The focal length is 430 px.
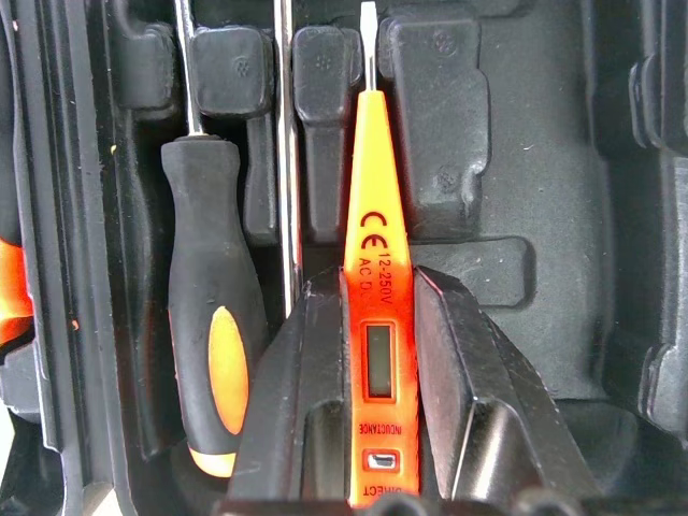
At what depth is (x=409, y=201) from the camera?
9.4 cm

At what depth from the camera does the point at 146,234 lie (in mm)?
99

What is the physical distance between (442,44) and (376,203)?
3.7 centimetres

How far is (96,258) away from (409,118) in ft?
0.248

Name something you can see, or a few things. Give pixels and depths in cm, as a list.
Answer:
- black-and-orange screwdriver (210, 324): 9.5 cm
- thin orange screwdriver (373, 242): 9.2 cm

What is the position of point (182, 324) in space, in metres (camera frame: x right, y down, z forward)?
(-0.036, 0.014, 0.097)

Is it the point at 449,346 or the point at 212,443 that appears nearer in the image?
the point at 449,346

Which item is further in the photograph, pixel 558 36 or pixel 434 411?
pixel 558 36

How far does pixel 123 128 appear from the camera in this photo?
9.8 cm

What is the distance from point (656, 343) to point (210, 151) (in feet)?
0.361

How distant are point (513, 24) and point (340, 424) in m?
0.101

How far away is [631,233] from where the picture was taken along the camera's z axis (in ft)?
0.325

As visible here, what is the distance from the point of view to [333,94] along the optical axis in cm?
9.2

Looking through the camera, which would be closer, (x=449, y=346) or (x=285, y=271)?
(x=449, y=346)

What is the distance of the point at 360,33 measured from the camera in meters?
0.095

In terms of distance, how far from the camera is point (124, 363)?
9.8cm

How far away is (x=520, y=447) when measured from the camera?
0.184 feet

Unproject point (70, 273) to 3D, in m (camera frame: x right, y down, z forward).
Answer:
(-0.062, 0.003, 0.096)
